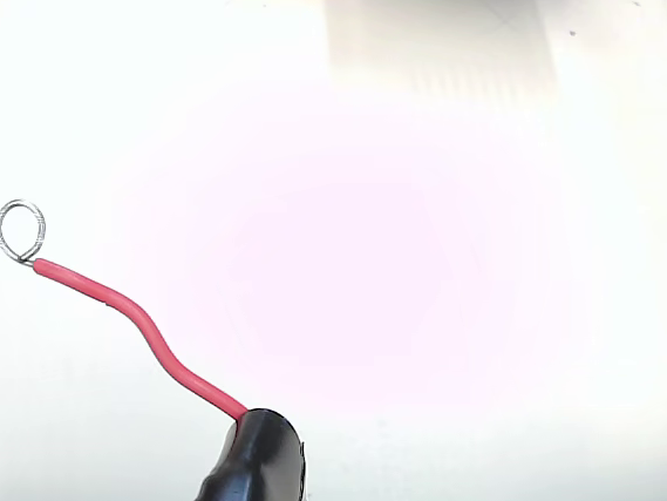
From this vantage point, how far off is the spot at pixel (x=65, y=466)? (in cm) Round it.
21 cm
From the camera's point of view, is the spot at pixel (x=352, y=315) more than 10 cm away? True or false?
True
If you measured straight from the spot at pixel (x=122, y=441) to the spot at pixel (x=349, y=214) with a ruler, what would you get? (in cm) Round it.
10 cm
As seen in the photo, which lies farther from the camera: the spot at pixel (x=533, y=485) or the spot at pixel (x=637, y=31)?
The spot at pixel (x=637, y=31)
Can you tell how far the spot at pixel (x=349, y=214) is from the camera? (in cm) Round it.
26 cm
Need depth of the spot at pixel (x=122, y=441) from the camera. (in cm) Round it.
22 cm
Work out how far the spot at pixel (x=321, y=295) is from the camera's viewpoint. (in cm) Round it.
25 cm
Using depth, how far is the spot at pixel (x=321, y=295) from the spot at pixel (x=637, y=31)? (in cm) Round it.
18 cm
